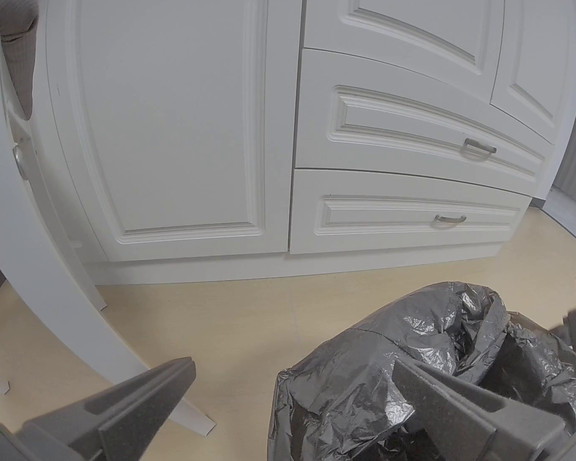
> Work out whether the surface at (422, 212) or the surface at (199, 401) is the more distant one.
the surface at (422, 212)
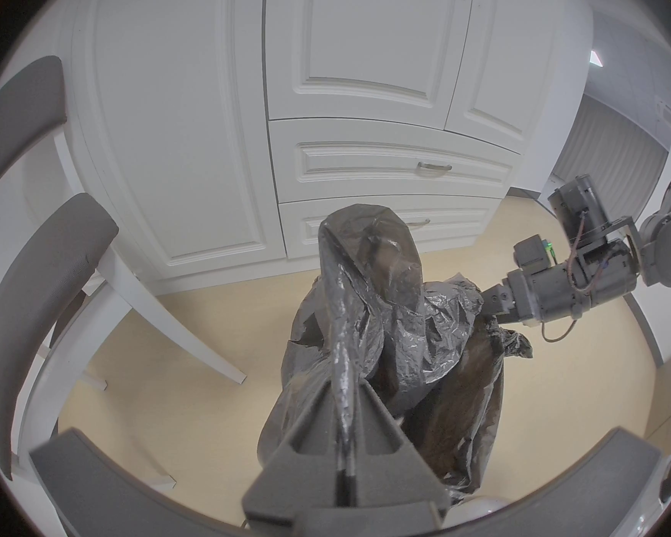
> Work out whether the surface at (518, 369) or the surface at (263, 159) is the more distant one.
the surface at (518, 369)
